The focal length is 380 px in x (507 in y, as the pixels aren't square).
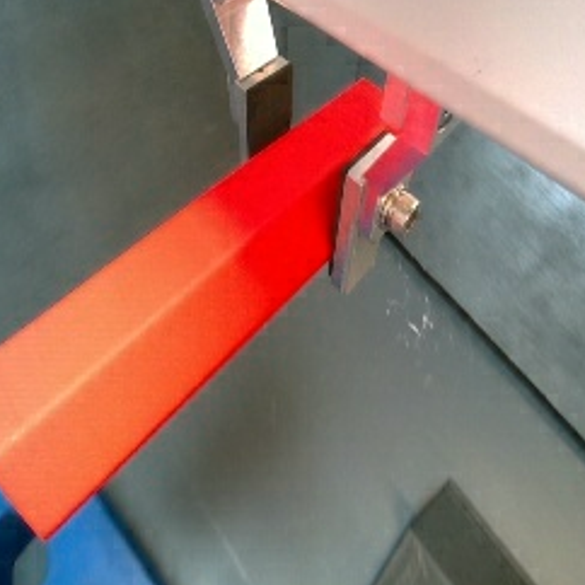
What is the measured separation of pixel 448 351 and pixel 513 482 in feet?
0.29

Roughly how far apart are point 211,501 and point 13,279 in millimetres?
174

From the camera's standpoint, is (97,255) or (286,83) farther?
(97,255)

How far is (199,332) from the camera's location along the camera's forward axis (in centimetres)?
10.6

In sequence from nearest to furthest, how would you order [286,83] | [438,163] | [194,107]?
1. [286,83]
2. [194,107]
3. [438,163]

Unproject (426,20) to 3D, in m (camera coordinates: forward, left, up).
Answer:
(0.066, -0.023, 0.035)

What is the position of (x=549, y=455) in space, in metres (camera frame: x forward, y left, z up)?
(0.311, -0.210, -0.100)

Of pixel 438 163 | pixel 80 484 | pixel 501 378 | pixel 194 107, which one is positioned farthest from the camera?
pixel 438 163

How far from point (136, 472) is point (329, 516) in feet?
0.46

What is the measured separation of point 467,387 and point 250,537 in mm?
203

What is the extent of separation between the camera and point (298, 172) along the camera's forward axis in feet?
0.41

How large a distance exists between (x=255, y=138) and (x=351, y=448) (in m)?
0.21

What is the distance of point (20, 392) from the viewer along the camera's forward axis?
3.32 inches

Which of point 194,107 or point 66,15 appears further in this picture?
point 194,107

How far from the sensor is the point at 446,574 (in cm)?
25.7

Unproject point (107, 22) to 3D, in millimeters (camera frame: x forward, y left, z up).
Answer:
(254, 126, 138)

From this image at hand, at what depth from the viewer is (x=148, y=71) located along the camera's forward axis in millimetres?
273

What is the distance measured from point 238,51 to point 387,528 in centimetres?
25.4

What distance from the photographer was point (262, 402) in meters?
0.30

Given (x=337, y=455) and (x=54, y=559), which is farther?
(x=337, y=455)

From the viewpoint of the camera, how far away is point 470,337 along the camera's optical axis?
34.8cm

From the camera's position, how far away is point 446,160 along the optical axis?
1.158ft

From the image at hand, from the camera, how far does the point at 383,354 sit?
330 millimetres
